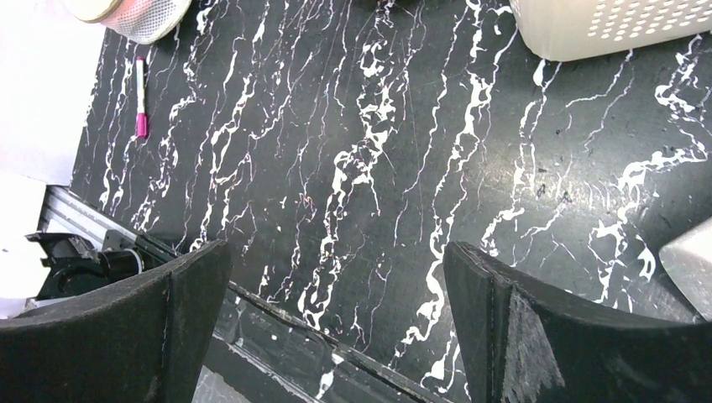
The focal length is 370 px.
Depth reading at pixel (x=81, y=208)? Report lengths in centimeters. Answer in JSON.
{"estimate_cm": 68.1}
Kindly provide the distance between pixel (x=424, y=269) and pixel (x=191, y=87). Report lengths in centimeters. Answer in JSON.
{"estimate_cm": 44.8}
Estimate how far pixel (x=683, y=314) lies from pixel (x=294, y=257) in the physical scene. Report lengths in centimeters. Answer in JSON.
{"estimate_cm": 38.3}
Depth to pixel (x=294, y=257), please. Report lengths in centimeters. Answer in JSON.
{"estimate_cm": 46.1}
